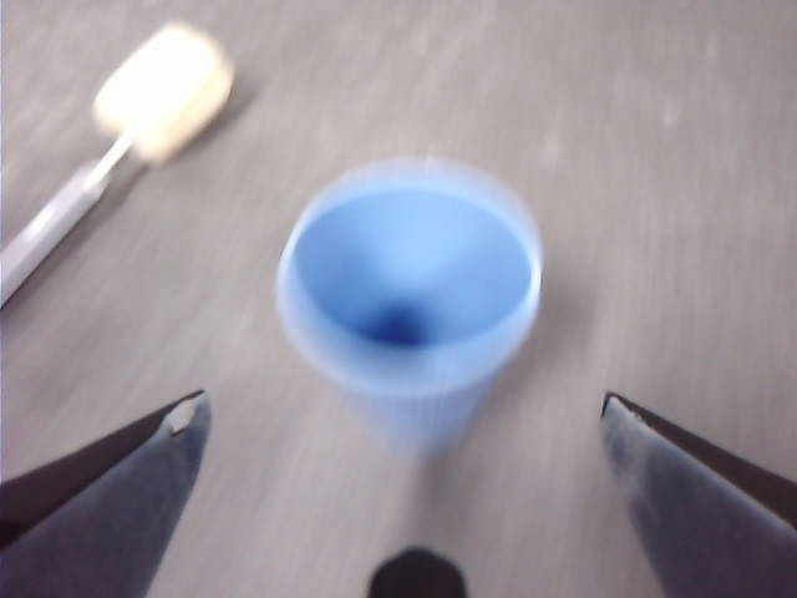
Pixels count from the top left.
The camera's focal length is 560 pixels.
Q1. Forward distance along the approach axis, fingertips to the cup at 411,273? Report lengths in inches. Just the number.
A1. 3.8

